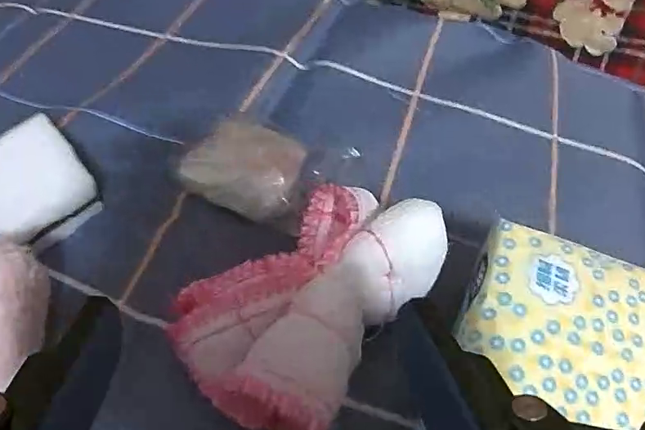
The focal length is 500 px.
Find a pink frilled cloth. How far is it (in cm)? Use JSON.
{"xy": [266, 335], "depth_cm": 15.6}
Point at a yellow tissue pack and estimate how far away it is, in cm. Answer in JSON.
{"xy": [579, 328], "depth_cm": 13.1}
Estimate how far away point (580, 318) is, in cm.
13.3
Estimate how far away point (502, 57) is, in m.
0.308
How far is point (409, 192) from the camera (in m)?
0.242
